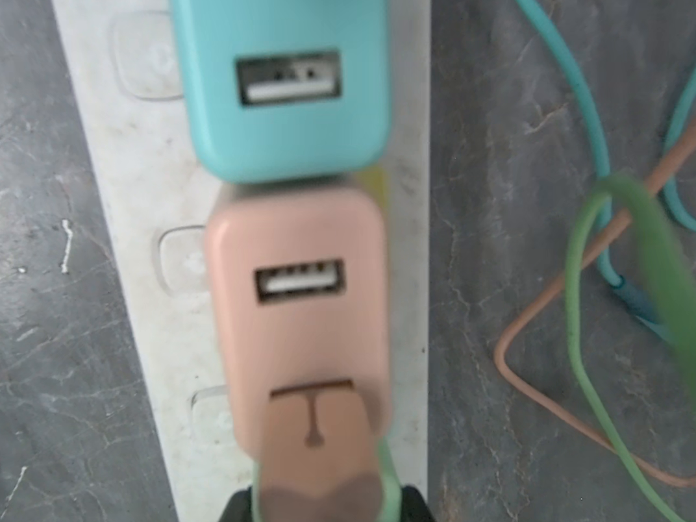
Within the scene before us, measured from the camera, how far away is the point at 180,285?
103mm

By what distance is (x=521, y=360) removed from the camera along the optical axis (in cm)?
17.0

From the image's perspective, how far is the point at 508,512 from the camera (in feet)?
0.64

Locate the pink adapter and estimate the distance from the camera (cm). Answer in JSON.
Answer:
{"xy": [299, 320], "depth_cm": 6.2}

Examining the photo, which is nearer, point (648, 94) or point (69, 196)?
point (69, 196)

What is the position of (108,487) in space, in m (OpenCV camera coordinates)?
(-0.087, 0.077, 0.152)

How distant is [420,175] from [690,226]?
11.6cm

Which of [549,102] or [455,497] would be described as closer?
[549,102]

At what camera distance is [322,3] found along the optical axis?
0.05 meters

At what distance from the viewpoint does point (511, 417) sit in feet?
0.59

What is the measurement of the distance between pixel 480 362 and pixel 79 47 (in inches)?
6.00

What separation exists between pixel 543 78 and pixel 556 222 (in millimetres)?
45

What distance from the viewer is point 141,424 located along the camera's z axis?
14.7 centimetres

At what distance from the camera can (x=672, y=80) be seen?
14.6 cm

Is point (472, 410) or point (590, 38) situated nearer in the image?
point (590, 38)

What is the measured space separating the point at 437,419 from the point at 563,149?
10.1 cm

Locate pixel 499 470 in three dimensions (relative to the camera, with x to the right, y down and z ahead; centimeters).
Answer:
(6.3, 8.2, 18.6)

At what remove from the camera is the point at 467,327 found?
160 millimetres
